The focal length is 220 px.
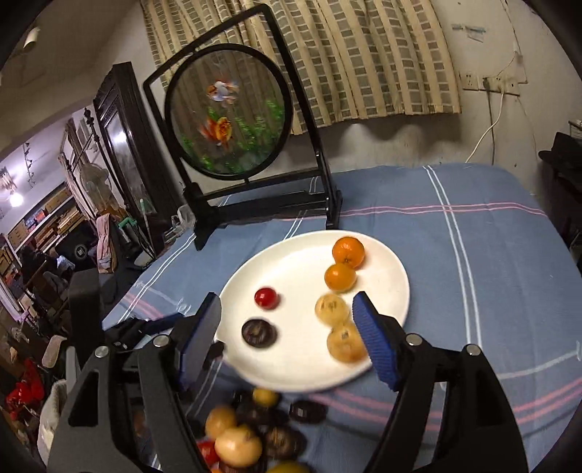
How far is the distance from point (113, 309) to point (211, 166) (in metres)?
0.431

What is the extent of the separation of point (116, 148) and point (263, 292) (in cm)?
185.4

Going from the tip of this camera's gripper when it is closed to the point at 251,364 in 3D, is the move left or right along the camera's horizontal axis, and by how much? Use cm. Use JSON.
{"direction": "left", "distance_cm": 4.3}

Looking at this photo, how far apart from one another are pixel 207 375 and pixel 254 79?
1.554 feet

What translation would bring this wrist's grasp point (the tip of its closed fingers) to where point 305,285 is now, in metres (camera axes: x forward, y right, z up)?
(0.188, 0.024, -0.032)

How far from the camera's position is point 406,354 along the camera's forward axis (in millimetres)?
66

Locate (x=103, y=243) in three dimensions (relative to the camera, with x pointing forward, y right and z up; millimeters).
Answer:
(1526, -1686, -52)

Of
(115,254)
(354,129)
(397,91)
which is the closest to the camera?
(397,91)

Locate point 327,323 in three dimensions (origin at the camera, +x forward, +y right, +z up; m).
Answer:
(0.246, 0.045, -0.101)

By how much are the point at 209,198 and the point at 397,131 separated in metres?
0.824

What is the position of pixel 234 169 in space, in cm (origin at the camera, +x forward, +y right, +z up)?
(45.6, -11.5, 14.6)

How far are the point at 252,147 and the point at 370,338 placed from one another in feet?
1.348

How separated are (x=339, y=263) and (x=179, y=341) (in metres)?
0.235

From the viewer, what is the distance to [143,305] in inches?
15.41

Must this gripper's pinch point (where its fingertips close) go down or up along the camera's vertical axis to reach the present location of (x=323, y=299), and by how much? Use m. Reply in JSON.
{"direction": "down", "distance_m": 0.034}

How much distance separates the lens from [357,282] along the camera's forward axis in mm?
288

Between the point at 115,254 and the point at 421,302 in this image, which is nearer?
the point at 421,302

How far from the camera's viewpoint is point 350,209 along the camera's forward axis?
17.13 inches

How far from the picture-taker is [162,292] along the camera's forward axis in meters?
0.413

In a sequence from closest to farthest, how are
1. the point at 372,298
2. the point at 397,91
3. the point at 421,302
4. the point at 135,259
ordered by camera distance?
1. the point at 421,302
2. the point at 372,298
3. the point at 397,91
4. the point at 135,259

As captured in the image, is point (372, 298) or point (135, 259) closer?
point (372, 298)

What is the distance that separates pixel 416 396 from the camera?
0.045 metres

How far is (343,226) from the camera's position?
402mm

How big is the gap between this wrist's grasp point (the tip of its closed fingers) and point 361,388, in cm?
14.2

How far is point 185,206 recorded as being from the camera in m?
1.181

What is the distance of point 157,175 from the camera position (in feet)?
4.467
